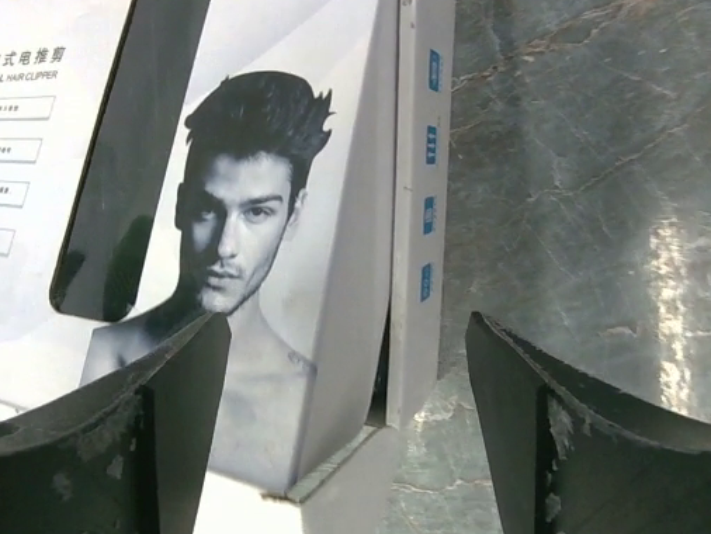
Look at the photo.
- Give me the depth of point [248, 49].
A. 14.1 cm B. 19.8 cm
- B
- Tell me if point [9, 300] is beyond 30 cm from the camera.
A. No B. Yes
- A
- Could you estimate how far point [86, 266] is from the camera?
A. 41.6 cm B. 20.5 cm
- B
- What is the depth value of point [391, 17]?
A. 36.5 cm B. 19.0 cm
- B
